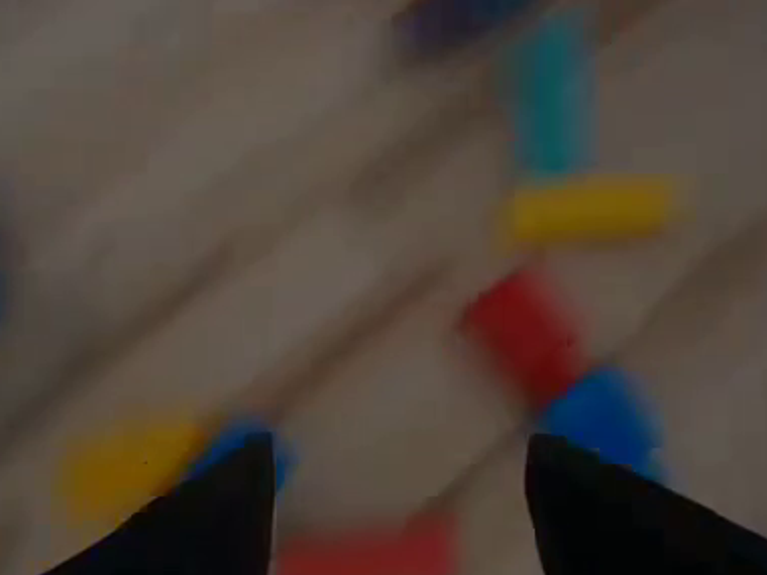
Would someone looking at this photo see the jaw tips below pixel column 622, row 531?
No.
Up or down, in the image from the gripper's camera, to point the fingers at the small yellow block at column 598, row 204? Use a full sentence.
In the gripper's camera frame, the direction toward the small yellow block at column 598, row 204 is up.
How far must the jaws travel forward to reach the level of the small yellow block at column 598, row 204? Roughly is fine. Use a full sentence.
Along where the gripper points, the separation between its tips and the small yellow block at column 598, row 204 is 20cm.
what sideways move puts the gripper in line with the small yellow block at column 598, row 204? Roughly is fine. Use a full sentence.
The TCP must translate sideways to align with the small yellow block at column 598, row 204, by 10cm right.
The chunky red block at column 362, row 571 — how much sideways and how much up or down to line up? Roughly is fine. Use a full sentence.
You point straight at the chunky red block at column 362, row 571 after moving 0cm left and 13cm down.
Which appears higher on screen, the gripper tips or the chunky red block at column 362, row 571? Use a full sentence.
In the image, the gripper tips appear higher than the chunky red block at column 362, row 571.
